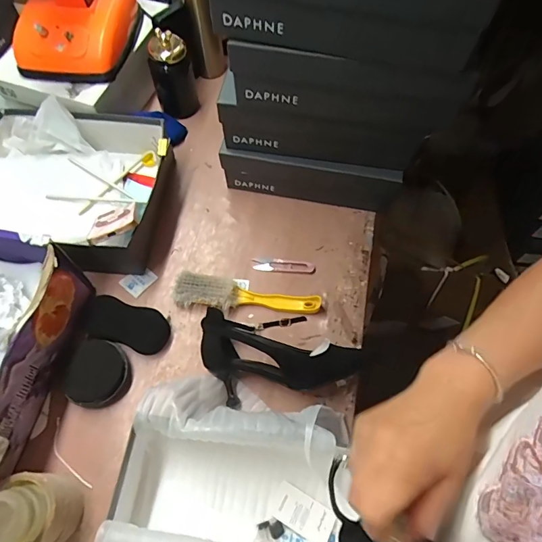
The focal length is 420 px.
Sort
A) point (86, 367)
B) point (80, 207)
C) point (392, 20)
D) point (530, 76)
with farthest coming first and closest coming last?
1. point (530, 76)
2. point (80, 207)
3. point (86, 367)
4. point (392, 20)

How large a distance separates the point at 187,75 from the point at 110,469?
66.2 cm

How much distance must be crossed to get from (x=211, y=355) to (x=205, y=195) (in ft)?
1.027

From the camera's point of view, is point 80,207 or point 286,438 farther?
point 80,207

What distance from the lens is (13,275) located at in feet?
1.905

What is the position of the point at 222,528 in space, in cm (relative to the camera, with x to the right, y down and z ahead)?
(-6.0, 31.9, 51.6)

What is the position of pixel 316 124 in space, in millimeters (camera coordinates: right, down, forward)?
(64, -207, 586)

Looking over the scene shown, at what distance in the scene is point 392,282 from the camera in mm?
1128

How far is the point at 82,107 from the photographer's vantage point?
708mm

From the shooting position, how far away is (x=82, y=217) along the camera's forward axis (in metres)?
0.711

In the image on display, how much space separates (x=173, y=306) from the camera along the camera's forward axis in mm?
668

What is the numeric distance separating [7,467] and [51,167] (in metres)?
0.469

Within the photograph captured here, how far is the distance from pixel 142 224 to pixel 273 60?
1.111ft

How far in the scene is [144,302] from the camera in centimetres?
67.7

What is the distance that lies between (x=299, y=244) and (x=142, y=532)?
459mm

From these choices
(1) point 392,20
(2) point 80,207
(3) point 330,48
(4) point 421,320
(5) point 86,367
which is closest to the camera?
(1) point 392,20

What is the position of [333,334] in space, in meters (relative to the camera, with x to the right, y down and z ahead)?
(0.096, 0.098, 0.642)

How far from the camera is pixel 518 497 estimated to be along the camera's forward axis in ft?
0.805

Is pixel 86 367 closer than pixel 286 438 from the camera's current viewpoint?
No

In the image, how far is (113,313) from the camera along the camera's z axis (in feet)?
2.076

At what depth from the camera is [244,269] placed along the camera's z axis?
69.8 cm

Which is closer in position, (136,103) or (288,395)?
(288,395)

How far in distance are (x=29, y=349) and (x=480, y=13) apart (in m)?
0.636
